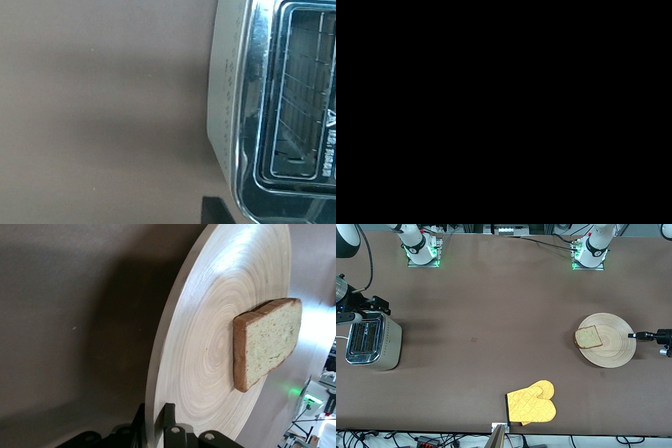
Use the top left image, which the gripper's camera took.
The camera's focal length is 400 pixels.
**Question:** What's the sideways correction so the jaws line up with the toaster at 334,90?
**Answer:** 19 cm right to line up with the toaster at 334,90.

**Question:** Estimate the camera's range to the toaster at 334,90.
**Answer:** It's about 32 cm away.

